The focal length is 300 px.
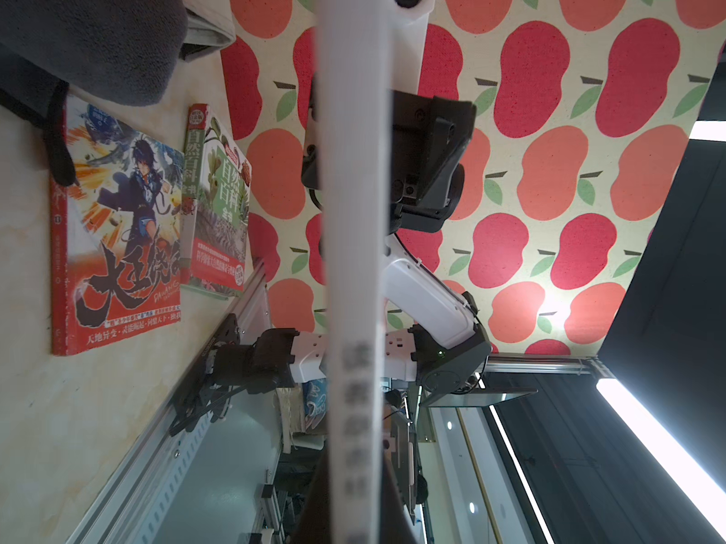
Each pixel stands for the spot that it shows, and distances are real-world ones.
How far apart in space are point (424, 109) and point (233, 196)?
1.405ft

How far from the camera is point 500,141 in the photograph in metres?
0.65

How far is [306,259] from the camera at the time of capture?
766mm

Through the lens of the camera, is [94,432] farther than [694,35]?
No

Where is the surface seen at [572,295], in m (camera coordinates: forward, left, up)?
(0.799, -0.536, -0.055)

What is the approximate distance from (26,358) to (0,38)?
20.4 centimetres

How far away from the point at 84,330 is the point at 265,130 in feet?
1.67

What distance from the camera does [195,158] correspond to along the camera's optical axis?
1.366 ft

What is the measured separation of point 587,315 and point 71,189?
103.1cm

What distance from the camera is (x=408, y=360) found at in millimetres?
443

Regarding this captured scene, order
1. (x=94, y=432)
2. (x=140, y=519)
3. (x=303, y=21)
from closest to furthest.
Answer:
(x=94, y=432) → (x=140, y=519) → (x=303, y=21)

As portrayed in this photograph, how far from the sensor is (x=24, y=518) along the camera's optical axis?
0.740 ft

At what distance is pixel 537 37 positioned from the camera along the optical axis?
22.65 inches

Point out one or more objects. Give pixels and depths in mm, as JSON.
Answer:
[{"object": "grey cloth", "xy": [102, 46], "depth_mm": 186}]

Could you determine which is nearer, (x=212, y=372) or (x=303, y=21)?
(x=212, y=372)

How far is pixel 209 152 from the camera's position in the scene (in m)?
0.44

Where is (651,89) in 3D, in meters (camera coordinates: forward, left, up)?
(0.608, -0.563, 0.334)

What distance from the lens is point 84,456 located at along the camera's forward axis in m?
0.28
